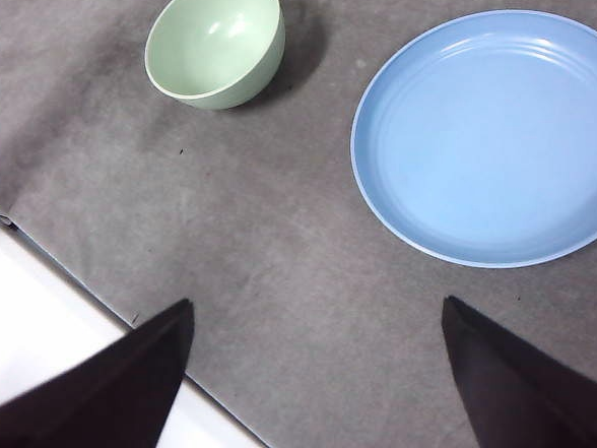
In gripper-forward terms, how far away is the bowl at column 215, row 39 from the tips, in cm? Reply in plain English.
The approach depth from the fingertips to the bowl at column 215, row 39 is about 39.0 centimetres.
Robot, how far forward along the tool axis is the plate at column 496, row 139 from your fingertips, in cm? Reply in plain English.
Projected onto the approach axis, the distance from the fingertips to the plate at column 496, row 139 comes to 23.4 centimetres.
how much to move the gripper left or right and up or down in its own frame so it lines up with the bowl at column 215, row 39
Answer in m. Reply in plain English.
The in-plane displacement from the gripper axis to the bowl at column 215, row 39 amounts to 0.103 metres left and 0.058 metres up.
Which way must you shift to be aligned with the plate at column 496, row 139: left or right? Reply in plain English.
To reach the plate at column 496, row 139, the hand has to go right.
